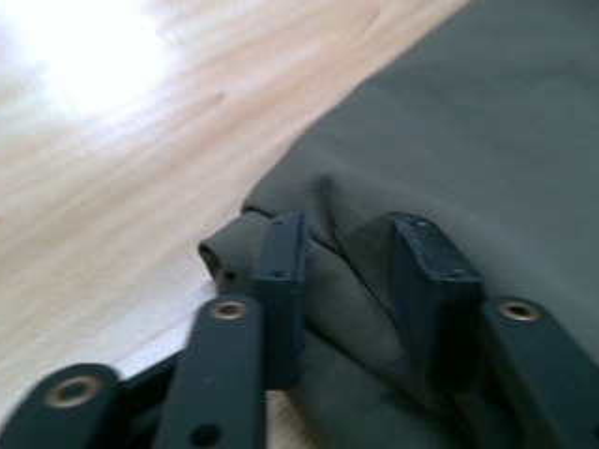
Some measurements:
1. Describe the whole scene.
A dark, greyish-green piece of fabric lies folded and creased on a pale surface with a wood grain. Two black gripper fingers reach in from the bottom of the view, on either side of a wrinkled part of the fabric. Bright light reflects off the surface at the upper left, and the image is somewhat blurry.
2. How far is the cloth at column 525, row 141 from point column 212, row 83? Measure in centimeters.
13.4
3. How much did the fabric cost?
The photo can't show its price.
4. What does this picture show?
A black robotic gripper is positioned over a dark grey-green cloth lying on a light wood-grain surface.
